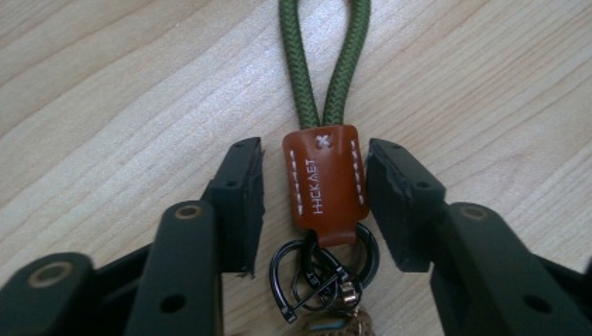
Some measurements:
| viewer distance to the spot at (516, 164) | 0.12 m. |
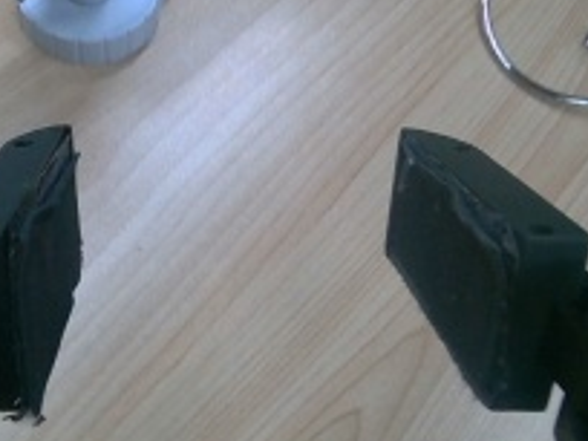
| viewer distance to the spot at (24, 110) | 0.22 m. |
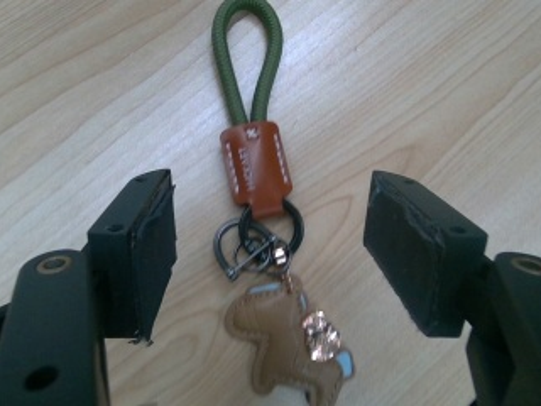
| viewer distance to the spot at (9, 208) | 0.15 m. |
